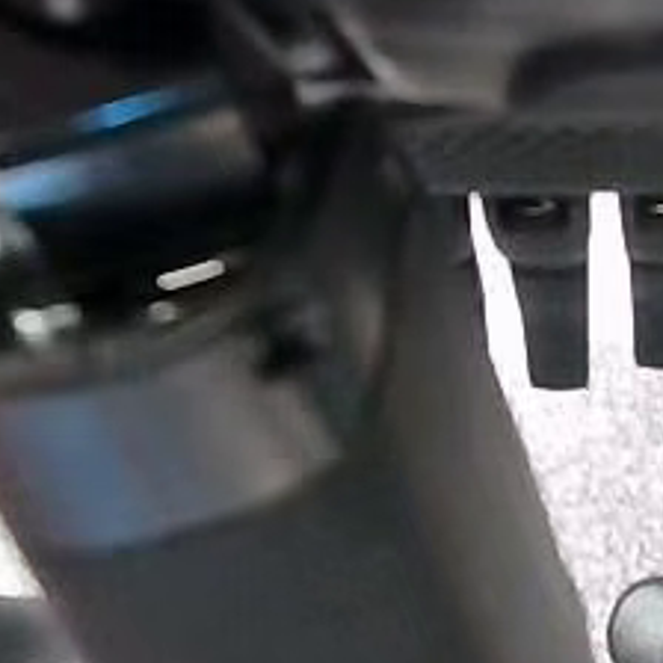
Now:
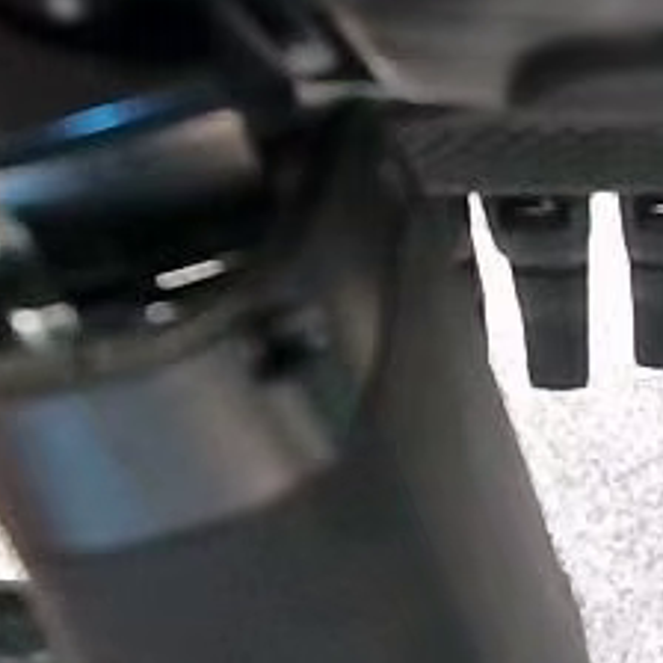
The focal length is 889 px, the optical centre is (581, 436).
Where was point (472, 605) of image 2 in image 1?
on the gripper
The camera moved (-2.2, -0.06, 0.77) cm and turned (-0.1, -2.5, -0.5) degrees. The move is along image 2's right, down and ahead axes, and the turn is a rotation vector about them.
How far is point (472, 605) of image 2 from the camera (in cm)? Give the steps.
In image 1: it moves with the camera, so can't triangulate
Depth by eye ≈ 7.1 cm
